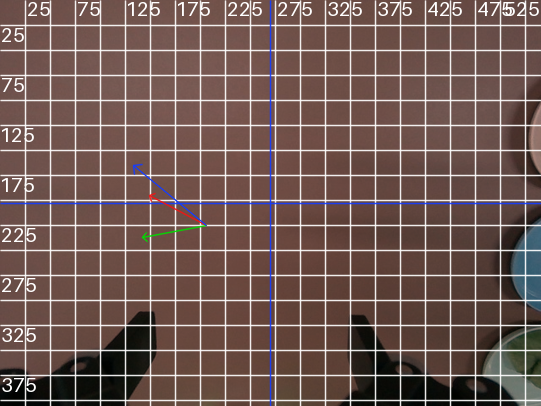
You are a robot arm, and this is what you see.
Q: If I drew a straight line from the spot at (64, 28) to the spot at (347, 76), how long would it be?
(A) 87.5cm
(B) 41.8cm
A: B
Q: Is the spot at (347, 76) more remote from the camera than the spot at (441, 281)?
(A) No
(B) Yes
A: A
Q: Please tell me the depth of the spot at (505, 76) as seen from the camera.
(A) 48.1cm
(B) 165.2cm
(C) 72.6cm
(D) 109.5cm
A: A
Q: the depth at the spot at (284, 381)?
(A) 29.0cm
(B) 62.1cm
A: B
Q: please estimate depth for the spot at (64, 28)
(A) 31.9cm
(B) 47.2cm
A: B
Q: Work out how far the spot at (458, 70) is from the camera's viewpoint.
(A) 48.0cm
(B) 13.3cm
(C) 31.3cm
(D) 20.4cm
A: A
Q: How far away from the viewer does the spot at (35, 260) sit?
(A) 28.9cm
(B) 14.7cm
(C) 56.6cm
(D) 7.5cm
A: C
